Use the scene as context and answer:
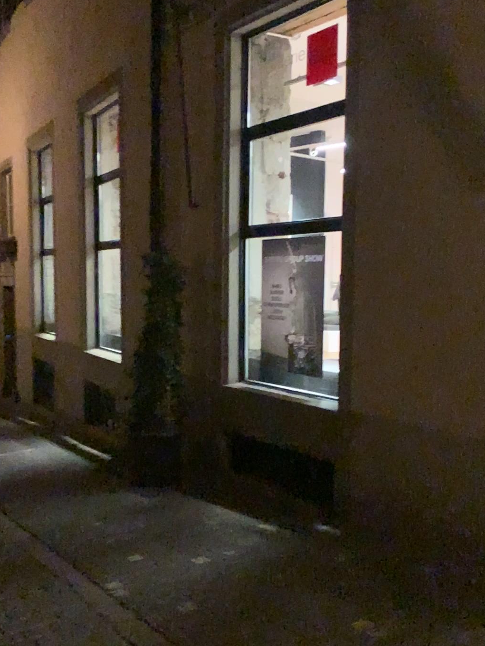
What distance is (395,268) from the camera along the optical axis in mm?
4930

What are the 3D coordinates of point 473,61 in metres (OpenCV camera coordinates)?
(1.32, -1.49, 4.44)

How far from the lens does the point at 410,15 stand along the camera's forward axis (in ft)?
15.9

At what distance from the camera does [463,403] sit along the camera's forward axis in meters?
4.54

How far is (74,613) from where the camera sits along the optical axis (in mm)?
3970

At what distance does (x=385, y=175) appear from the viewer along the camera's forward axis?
16.3 feet

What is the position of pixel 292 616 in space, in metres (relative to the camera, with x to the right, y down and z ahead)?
(0.26, 1.52, 3.89)

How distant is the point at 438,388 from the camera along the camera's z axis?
15.4ft

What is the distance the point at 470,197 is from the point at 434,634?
7.87 ft

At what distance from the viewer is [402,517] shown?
4912 millimetres

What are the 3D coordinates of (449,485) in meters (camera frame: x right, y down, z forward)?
(1.24, 0.98, 4.60)

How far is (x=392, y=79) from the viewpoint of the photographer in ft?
16.2

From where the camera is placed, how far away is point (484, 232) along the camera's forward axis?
4.39 m
